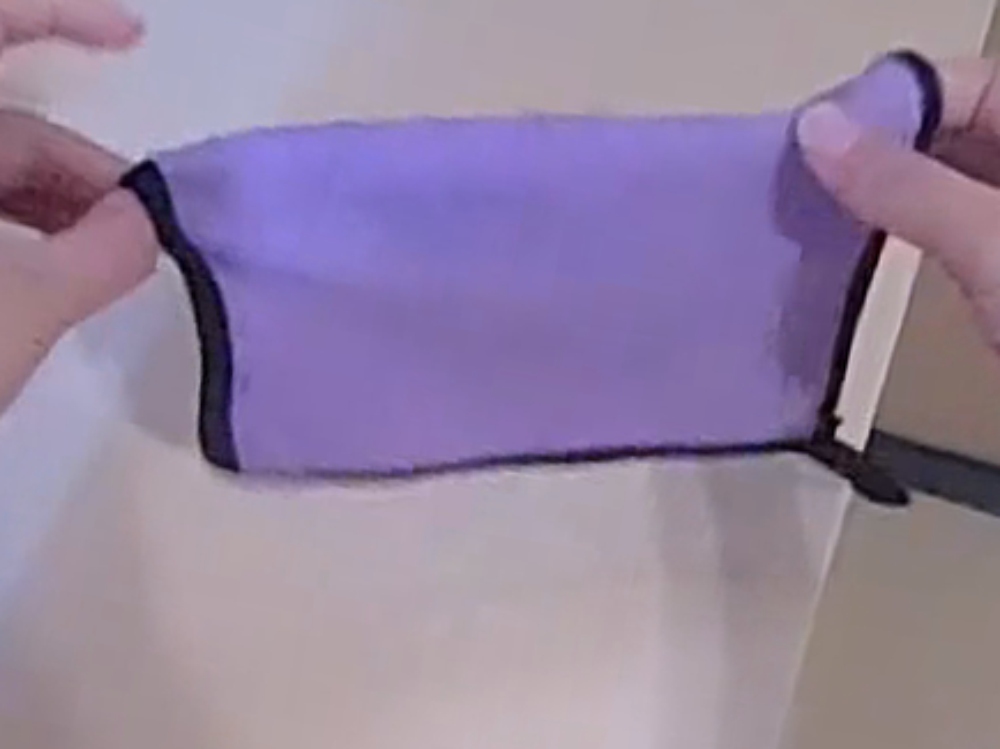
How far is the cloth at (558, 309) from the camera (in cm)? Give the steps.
Endpoints: (160, 245), (882, 235)
Actual size ≈ 19.9 cm
Apparent size = sqrt((882 - 160)^2 + (245 - 235)^2) = 722 px
Focal length ≈ 1670 px
Distance = focal length * actual size / apparent size = 1670 * 19.9 / 722 = 46.0 cm
